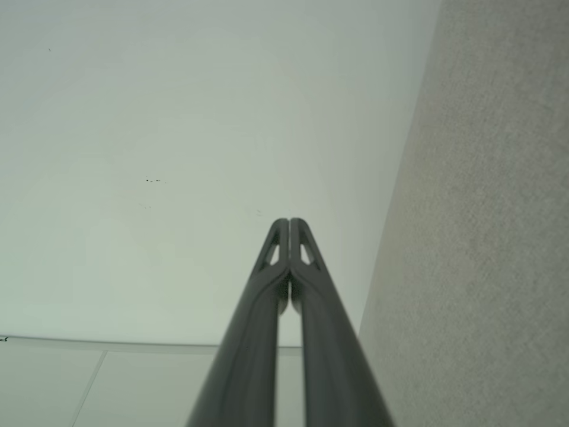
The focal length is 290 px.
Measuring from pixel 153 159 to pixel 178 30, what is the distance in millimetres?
237

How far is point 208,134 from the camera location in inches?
21.61

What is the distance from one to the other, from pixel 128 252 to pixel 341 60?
61.9cm

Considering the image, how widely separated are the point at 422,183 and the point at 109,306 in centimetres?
83.4

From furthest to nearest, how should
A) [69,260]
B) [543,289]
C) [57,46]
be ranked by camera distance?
[69,260], [57,46], [543,289]

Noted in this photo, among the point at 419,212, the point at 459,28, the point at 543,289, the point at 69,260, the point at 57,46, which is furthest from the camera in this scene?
the point at 69,260

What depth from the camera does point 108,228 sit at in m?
0.651

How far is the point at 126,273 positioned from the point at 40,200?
0.806 feet

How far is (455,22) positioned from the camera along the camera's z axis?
0.233 metres

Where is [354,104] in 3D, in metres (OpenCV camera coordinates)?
(0.127, -0.198, 0.516)

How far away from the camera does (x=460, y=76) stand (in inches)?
8.63

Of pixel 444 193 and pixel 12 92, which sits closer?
pixel 444 193

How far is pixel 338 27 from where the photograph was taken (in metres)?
0.463

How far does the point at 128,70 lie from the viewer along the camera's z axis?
0.496 metres

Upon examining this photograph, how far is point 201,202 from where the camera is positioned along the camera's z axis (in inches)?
24.37

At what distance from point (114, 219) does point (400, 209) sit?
23.48 inches

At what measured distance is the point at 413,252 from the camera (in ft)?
1.013

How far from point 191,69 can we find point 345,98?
27.6 cm

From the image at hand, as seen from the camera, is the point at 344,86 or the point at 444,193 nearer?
the point at 444,193

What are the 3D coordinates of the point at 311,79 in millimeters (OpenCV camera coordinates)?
(47, -233, 499)

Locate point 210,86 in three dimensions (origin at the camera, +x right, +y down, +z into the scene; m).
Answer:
(-0.132, -0.226, 0.508)

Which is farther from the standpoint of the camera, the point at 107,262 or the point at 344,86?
the point at 107,262

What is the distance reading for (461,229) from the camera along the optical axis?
8.56 inches
